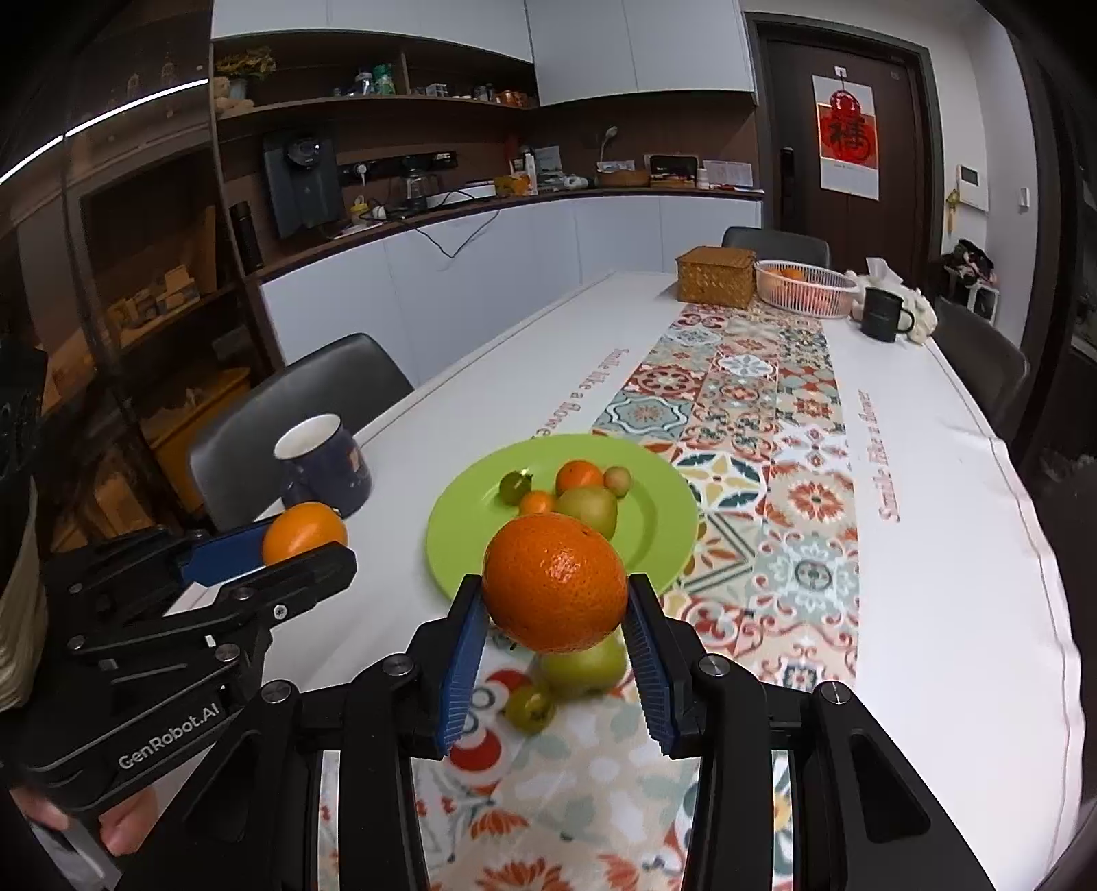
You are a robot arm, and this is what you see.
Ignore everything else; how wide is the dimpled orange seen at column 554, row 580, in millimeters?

Approx. 36 millimeters.

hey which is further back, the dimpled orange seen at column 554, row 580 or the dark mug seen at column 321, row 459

The dark mug.

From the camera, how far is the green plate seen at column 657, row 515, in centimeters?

Approx. 32.9 centimeters.

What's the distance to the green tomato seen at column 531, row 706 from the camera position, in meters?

Approx. 0.207 meters.

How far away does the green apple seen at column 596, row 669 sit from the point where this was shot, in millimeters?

Approx. 206 millimeters.

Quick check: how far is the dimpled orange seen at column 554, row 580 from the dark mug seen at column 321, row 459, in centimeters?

Approx. 33.2 centimeters.

